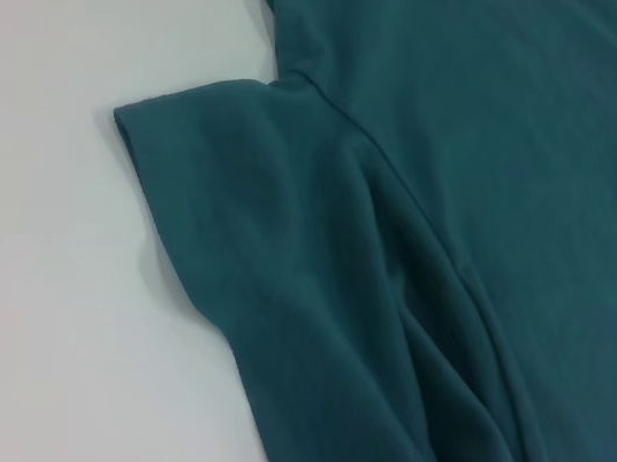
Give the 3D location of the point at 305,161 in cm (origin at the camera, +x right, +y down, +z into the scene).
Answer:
(-0.1, -2.7, 26.8)

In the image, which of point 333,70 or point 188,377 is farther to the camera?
point 333,70

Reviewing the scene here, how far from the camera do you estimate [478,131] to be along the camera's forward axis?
317 millimetres

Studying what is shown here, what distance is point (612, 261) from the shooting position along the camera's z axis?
0.973 feet

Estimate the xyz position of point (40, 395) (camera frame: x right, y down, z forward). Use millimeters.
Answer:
(-72, 44, 188)

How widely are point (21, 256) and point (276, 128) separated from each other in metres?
0.108

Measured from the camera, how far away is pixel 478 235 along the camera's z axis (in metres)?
0.279

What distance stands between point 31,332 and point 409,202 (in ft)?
0.481

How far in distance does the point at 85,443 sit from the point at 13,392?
2.3 cm

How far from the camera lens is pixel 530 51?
373 millimetres

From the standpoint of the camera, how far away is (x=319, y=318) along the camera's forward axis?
23.2 cm

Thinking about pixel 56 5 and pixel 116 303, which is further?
pixel 56 5

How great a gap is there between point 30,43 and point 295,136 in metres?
0.102

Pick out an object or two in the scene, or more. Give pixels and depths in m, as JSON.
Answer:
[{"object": "rumpled sleeve", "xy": [231, 205], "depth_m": 0.243}]

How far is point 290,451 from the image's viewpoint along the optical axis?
21.2cm

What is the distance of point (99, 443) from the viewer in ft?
0.618

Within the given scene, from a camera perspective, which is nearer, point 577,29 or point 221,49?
point 221,49

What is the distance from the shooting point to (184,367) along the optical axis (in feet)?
0.686
